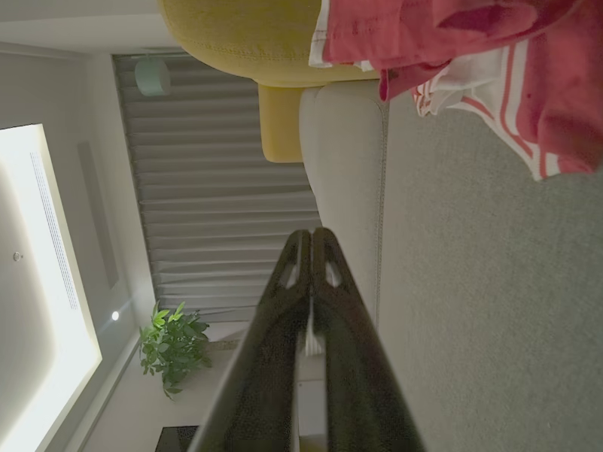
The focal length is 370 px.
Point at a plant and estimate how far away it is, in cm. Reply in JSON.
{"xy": [172, 338], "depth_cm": 349.5}
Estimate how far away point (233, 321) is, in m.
4.40
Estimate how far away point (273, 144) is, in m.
2.96
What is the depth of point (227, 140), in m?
3.83
